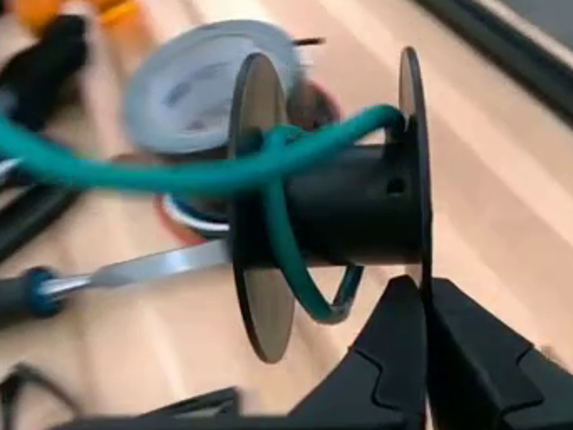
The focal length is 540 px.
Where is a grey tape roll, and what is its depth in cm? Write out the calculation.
Position in the image: (178, 92)
Edge pixels: (133, 139), (279, 30)
Apparent size = √((279 - 133)² + (139 - 30)²) = 182 px
Physical size ≈ 10.5 cm
Depth = focal length × physical size / apparent size = 540 × 10.5 / 182 = 31.2 cm
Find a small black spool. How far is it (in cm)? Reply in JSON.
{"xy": [361, 216], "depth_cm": 11.7}
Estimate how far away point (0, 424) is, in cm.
30.0
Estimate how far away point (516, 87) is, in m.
0.35
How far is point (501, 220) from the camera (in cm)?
30.1
